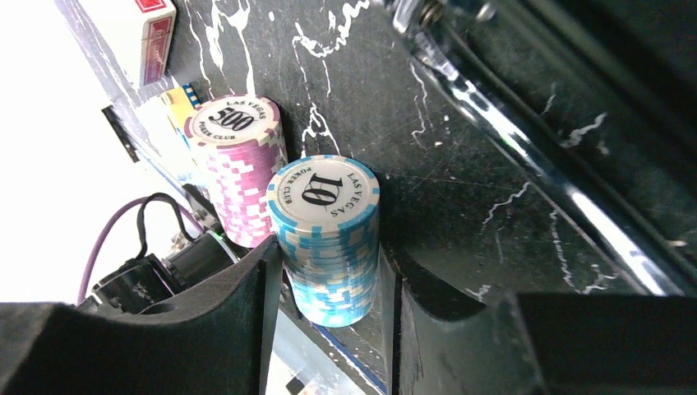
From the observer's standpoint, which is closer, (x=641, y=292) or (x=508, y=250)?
(x=641, y=292)

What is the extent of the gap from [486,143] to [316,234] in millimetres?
57

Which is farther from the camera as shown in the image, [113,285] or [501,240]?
[113,285]

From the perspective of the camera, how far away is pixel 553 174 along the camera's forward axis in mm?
73

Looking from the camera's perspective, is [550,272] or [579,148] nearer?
[579,148]

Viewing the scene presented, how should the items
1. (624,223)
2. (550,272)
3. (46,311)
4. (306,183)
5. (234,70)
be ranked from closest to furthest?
(46,311), (624,223), (550,272), (306,183), (234,70)

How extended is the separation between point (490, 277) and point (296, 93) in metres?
0.099

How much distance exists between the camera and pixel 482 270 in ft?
0.393

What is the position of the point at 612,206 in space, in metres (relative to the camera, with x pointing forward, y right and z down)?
(0.070, 0.052, 0.001)

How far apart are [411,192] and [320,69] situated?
0.053 metres

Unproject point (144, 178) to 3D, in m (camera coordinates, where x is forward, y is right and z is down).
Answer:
(0.597, -0.346, -0.038)

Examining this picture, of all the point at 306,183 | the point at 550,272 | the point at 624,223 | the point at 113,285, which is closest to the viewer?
the point at 624,223

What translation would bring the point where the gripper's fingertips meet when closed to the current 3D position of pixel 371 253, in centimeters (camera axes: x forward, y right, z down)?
(-1.5, 1.6, 0.2)

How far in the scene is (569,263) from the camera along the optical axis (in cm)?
9.3

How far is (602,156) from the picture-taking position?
7.2cm

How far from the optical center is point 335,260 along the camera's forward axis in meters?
0.124

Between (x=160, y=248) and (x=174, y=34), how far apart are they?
0.561 meters

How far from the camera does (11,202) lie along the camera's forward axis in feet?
1.572

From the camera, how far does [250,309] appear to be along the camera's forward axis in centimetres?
9.8

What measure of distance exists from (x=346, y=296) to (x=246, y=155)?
6.9 centimetres

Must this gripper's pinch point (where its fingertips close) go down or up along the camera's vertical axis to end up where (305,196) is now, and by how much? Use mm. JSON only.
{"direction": "up", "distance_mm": 19}

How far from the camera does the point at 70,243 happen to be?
55.9 centimetres

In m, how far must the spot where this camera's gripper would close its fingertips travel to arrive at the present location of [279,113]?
0.059

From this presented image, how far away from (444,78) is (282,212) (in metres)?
0.067

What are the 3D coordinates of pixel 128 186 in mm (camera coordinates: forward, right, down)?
(585, -365, -25)

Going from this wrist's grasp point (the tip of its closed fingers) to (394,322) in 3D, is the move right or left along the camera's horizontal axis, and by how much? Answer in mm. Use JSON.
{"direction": "right", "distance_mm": 21}

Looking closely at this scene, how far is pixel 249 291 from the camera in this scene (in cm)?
9.6
